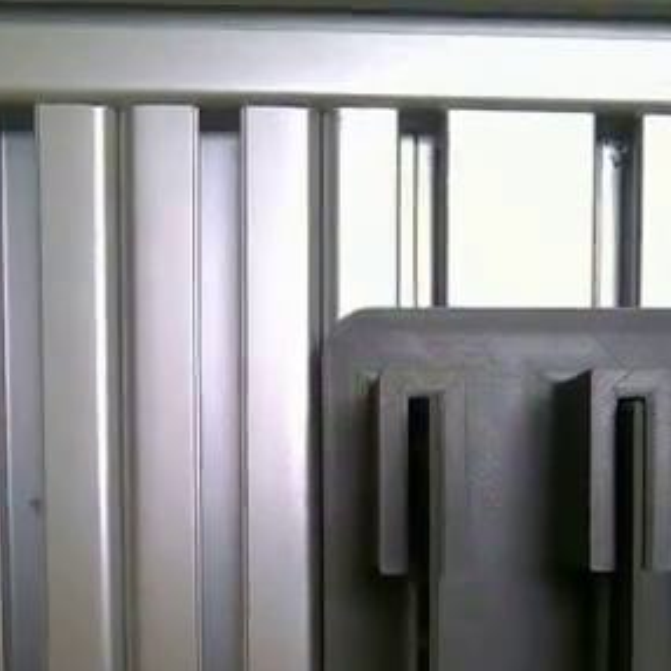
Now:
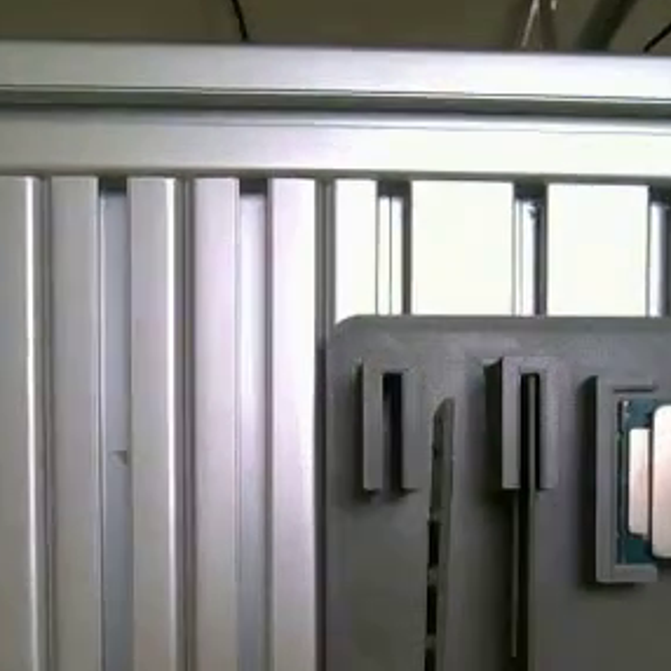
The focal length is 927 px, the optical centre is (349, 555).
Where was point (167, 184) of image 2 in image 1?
[94, 114]
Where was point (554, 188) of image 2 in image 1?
[652, 121]
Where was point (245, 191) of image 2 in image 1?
[207, 124]
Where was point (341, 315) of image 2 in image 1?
[346, 304]
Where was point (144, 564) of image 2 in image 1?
[63, 661]
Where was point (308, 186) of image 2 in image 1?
[298, 117]
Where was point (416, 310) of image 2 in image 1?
[454, 298]
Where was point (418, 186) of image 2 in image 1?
[458, 117]
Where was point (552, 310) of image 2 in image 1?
[649, 297]
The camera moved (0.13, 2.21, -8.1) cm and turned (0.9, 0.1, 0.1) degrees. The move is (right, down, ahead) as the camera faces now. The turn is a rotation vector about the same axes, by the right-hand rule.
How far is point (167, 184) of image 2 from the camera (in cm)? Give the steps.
Same point in image 1: (94, 114)
Lens distortion: small
Without the rotation = (94, 114) rotated by (-0.9, -0.1, -0.1) degrees = (93, 132)
Disparity in x = 93 − 167 = -74 px
Pixels from centre = 93 − 349 = -256 px
Depth = (focal length × move right − pixels from centre × move ahead) ÷ disparity = (927 × 0.13 − (-256) × (-8.1)) ÷ (-74) = (120.51 − 2073.6) ÷ (-74) = -1953.09 ÷ (-74) = 26.4 cm
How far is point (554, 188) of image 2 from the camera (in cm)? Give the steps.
Same point in image 1: (652, 121)
Lens distortion: small
Without the rotation = (652, 121) rotated by (-0.9, -0.1, -0.1) degrees = (647, 138)
Disparity in x = 647 − 554 = 93 px
Pixels from centre = 647 − 349 = 298 px
Depth = (focal length × move right − pixels from centre × move ahead) ÷ disparity = (927 × 0.13 − 298 × (-8.1)) ÷ 93 = (120.51 − (-2413.8)) ÷ 93 = 2534.31 ÷ 93 = 27.3 cm
